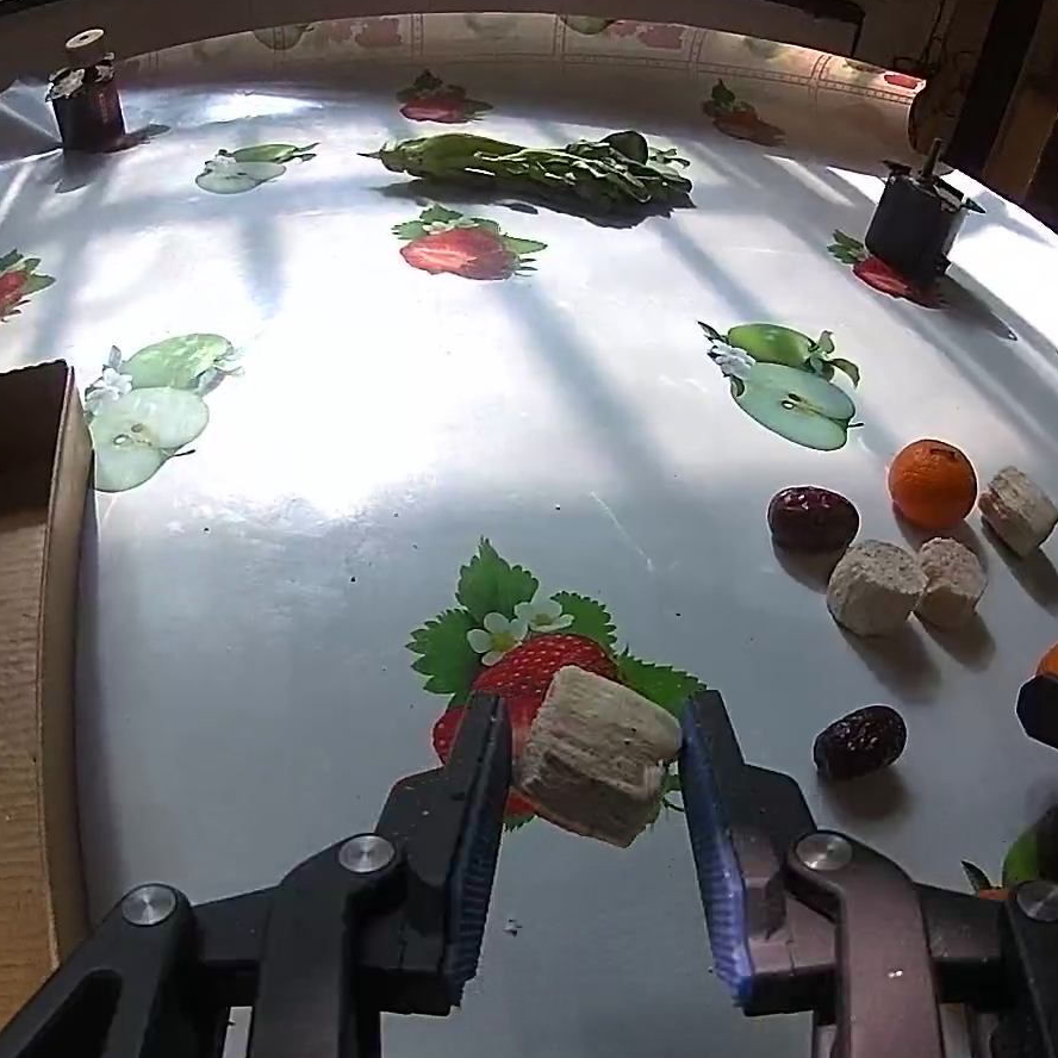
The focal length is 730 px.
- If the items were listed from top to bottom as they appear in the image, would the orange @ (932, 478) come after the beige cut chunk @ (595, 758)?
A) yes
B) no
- B)
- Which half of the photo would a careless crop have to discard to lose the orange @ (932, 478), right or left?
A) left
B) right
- B)
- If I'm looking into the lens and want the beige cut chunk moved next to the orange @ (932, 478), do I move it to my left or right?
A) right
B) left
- B)
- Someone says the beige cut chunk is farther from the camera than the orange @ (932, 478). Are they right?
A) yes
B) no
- B)
